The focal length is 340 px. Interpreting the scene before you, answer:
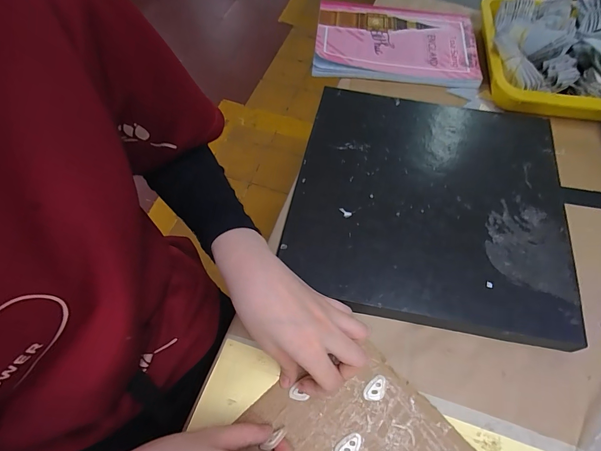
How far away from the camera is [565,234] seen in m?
0.35

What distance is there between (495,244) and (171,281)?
38.4cm

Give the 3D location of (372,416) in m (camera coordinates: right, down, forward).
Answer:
(0.065, 0.171, 0.292)

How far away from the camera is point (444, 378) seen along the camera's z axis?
309 mm

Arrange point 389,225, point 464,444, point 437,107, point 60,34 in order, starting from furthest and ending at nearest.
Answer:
1. point 437,107
2. point 389,225
3. point 464,444
4. point 60,34

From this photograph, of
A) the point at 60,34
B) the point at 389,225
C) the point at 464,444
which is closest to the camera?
the point at 60,34

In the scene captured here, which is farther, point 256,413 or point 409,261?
point 409,261

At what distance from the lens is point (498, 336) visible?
1.057 feet

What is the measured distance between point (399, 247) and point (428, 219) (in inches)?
2.01

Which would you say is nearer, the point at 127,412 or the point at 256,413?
the point at 256,413

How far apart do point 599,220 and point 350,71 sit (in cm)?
37.1

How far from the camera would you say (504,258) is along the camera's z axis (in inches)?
13.52

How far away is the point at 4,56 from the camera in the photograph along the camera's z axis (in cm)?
15.8

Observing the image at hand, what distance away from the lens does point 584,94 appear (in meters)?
0.44

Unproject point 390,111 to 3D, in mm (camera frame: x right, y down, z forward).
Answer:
(120, -152, 448)

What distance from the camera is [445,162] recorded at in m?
0.40

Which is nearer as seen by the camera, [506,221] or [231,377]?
[231,377]

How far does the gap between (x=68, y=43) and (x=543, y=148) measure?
481 mm

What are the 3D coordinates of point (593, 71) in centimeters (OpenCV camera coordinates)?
(38.3, -20.1, 43.3)

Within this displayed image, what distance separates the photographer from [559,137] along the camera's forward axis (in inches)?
17.71

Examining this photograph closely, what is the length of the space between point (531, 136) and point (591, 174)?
10.1cm

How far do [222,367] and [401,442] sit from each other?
0.567 feet

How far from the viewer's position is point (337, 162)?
40.0 cm
